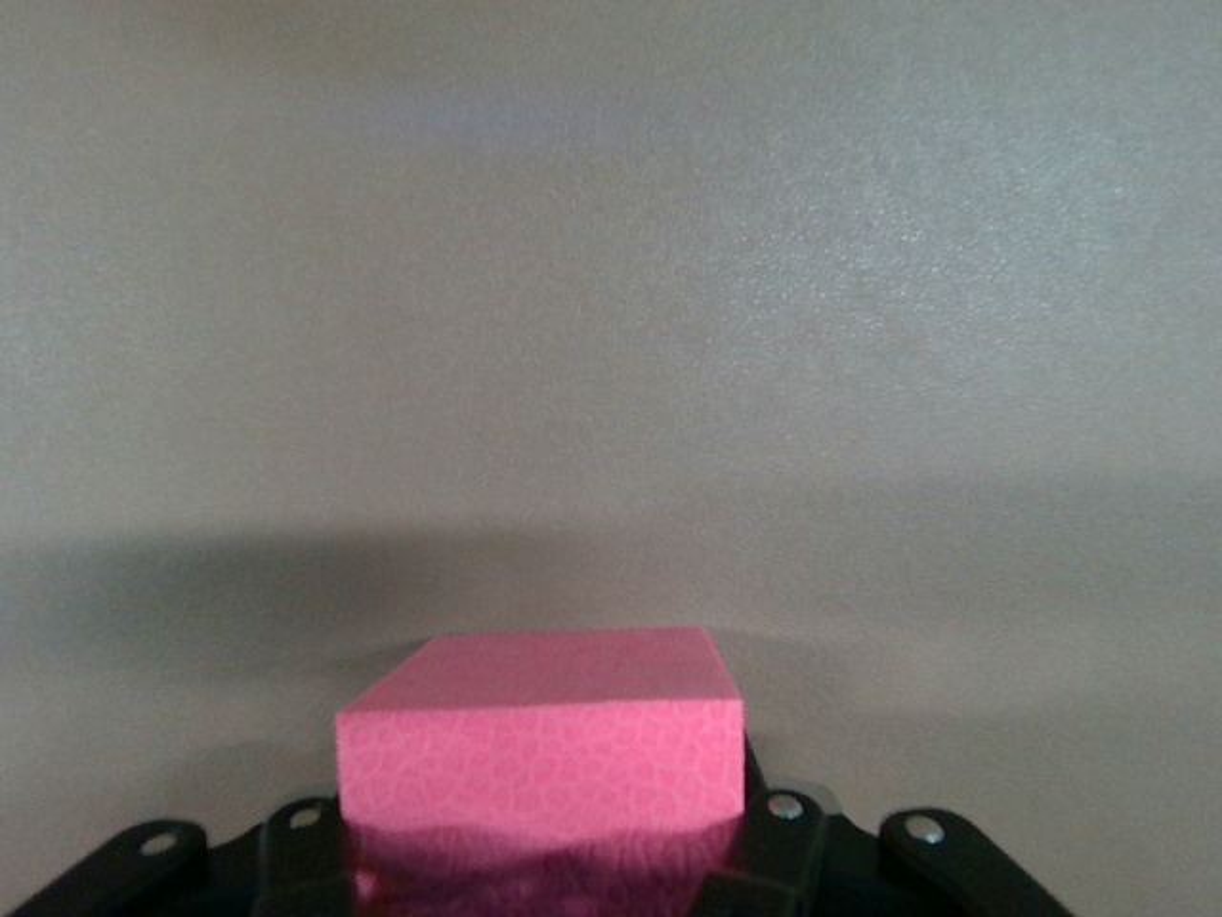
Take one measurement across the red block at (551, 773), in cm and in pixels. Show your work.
Actual size ≈ 5.8 cm
Edge pixels: (340, 780), (740, 768)
Apparent size = √((740 - 340)² + (780 - 768)²) = 400 px
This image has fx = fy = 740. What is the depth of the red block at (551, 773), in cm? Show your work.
Distance from the camera = focal length × actual size / apparent size = 740 × 5.8 / 400 = 10.7 cm
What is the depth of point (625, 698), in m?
0.11
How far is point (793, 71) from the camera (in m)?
0.16
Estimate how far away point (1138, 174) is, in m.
0.16
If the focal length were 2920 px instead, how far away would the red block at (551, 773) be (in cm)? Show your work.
Distance from the camera = focal length × actual size / apparent size = 2920 × 5.8 / 400 = 42.3 cm
